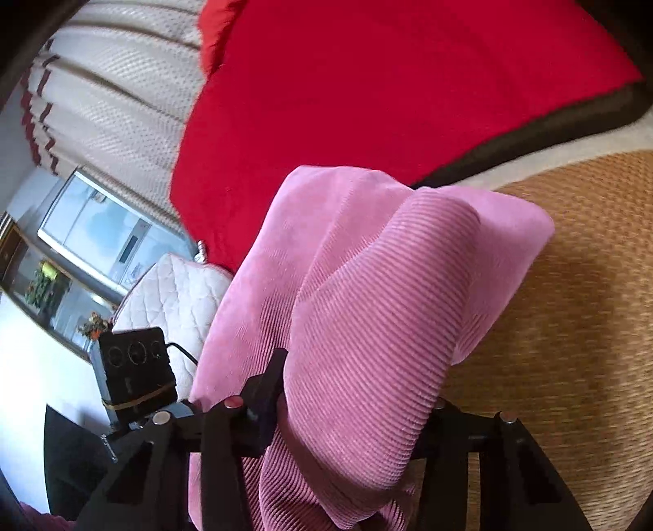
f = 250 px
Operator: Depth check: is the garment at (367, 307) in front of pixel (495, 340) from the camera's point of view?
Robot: Yep.
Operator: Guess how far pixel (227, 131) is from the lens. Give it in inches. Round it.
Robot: 18 in.
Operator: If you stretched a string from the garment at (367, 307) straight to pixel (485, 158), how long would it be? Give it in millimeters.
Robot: 248 mm.
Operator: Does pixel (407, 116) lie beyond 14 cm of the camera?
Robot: Yep.
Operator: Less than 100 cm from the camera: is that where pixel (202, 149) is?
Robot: Yep.
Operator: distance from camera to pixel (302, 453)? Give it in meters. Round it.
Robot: 0.08 m.
